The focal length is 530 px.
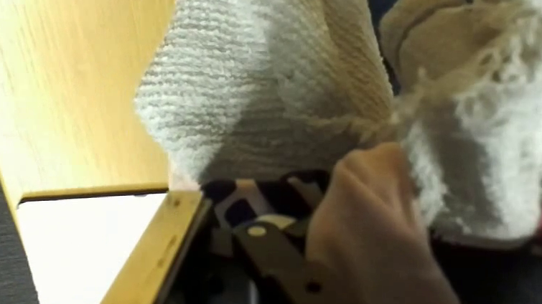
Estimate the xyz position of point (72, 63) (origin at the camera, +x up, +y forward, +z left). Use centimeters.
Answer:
(5.5, 33.0, 12.3)

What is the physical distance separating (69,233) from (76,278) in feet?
0.14

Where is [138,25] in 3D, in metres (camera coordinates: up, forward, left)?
(0.077, 0.322, 0.080)

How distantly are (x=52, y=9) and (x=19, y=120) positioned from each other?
0.08m

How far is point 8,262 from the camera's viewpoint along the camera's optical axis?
4.326 feet

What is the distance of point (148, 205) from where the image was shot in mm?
371

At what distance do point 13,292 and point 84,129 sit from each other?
121.3 cm

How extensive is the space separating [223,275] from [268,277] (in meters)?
0.02

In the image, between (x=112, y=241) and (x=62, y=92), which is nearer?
(x=62, y=92)

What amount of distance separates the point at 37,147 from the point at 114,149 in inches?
1.97

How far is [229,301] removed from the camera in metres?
0.12

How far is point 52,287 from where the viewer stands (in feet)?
1.32

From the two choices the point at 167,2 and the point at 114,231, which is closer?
the point at 167,2

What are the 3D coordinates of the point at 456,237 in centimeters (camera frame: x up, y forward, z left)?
(-2.0, 12.4, -4.4)

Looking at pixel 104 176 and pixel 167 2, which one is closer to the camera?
pixel 167 2

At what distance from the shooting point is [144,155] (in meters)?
0.36

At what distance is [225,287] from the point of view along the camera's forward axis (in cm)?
11.9

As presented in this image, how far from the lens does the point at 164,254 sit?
0.365ft

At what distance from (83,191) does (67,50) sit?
0.10 m

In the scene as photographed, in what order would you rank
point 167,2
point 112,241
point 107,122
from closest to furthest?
1. point 167,2
2. point 107,122
3. point 112,241

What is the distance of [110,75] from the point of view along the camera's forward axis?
336 millimetres

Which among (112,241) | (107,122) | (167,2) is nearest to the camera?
(167,2)

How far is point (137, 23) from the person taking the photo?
0.32 meters
